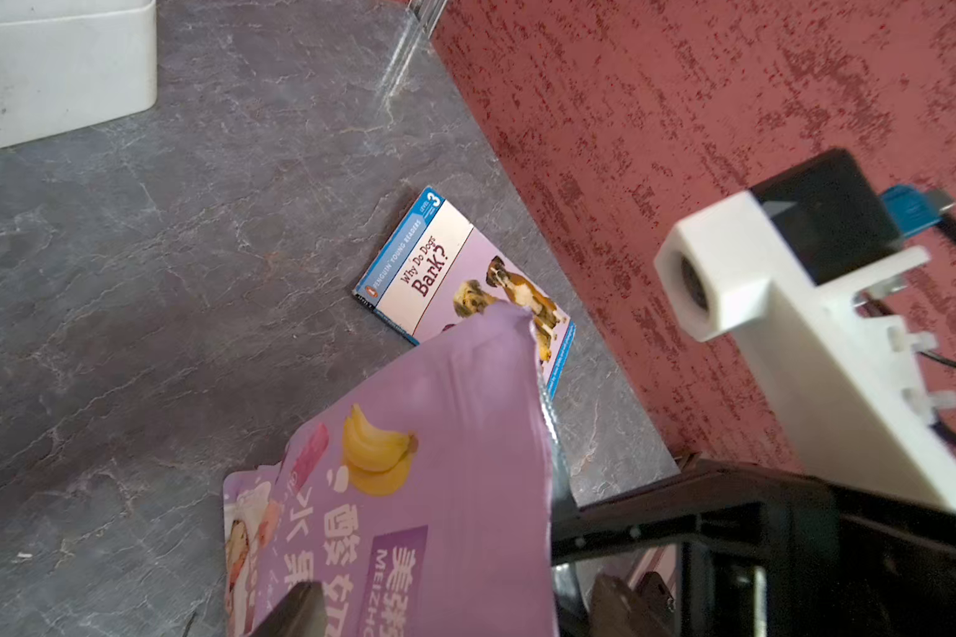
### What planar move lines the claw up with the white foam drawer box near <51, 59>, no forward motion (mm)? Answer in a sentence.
Move 243 millimeters left and 127 millimeters up to align with the white foam drawer box near <51, 59>.

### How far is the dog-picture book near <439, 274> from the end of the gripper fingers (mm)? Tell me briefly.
351 millimeters in a straight line.

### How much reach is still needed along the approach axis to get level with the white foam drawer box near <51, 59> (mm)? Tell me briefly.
237 millimeters more.

